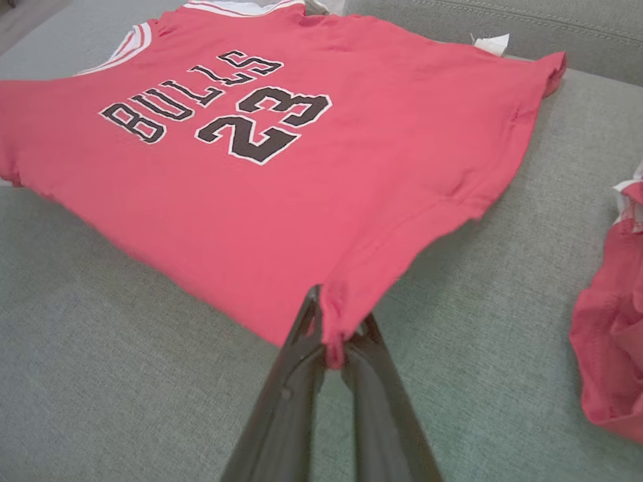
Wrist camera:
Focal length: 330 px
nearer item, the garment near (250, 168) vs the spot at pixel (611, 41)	The garment near (250, 168)
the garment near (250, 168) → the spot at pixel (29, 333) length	197 millimetres
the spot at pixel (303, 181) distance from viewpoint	214 millimetres
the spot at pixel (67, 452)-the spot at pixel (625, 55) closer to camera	The spot at pixel (67, 452)
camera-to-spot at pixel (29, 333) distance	230 millimetres
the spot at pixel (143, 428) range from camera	185 millimetres
